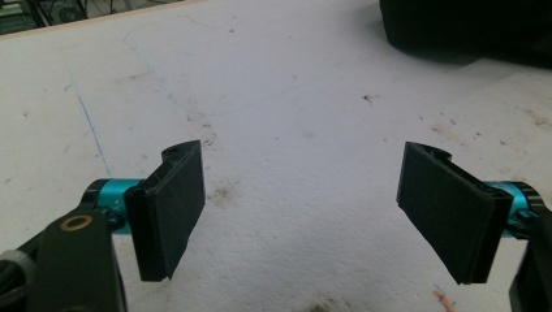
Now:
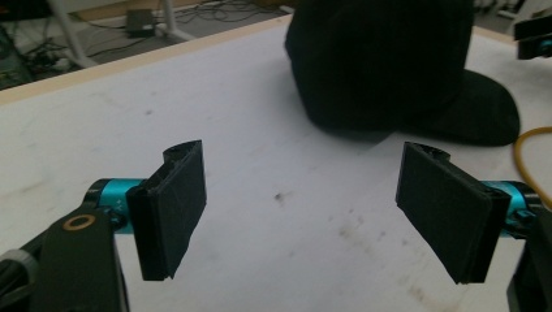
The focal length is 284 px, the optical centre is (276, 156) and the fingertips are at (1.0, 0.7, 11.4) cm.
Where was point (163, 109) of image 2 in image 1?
[244, 29]
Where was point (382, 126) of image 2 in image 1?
[471, 49]
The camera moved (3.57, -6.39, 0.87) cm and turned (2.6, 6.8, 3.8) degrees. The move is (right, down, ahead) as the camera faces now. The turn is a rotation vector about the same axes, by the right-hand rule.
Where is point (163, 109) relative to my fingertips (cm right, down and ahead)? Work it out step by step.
In image 1: (244, 29)
Lens distortion: small
With the camera's turn undone = (244, 29) rotated by (-2.6, -6.8, -3.8) degrees = (202, 45)
Shift in y = 45 - 109 = -64 px
Pixels from centre = 45 - 156 = -111 px
Depth = (focal length · move down - pixels from centre · move ahead) / shift = (284 · (-6.39) - (-111) · 0.87) / (-64) = (-1814.76 - (-96.57)) / (-64) = -1718.19 / (-64) = 26.8 cm
Right of the camera = (x - centre x) · depth / focal length = (163 - 276) · 26.8 / 284 = -10.7 cm
Down from the camera = (y - centre y) · depth / focal length = (109 - 156) · 26.8 / 284 = -4.4 cm
Offset = (right, down, depth) - fingertips = (-10.7, -4.4, 26.8) - (1.0, 0.7, 11.4) = (-11.7, -5.1, 15.4) cm
If I closed now, would that point be between the fingertips? no
